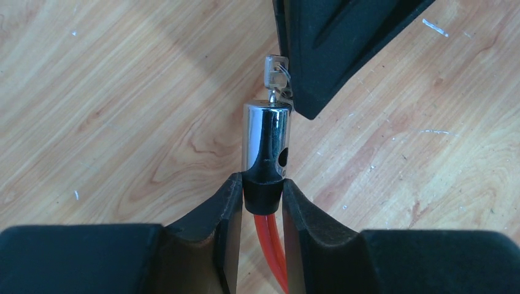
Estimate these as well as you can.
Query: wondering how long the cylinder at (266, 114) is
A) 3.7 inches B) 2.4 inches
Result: B) 2.4 inches
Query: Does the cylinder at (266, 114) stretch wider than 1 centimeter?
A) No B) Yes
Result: B) Yes
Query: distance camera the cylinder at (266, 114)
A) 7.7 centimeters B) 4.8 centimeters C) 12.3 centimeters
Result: C) 12.3 centimeters
